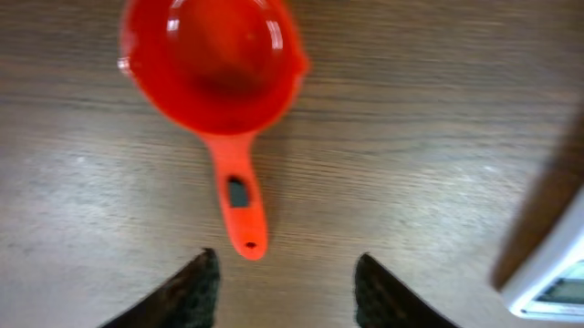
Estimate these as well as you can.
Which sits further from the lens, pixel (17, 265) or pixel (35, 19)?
Pixel (17, 265)
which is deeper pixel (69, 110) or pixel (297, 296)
Pixel (297, 296)
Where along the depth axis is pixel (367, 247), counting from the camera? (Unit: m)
0.180 meters
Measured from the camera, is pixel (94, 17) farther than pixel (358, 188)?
No
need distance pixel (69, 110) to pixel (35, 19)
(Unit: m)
0.039 meters
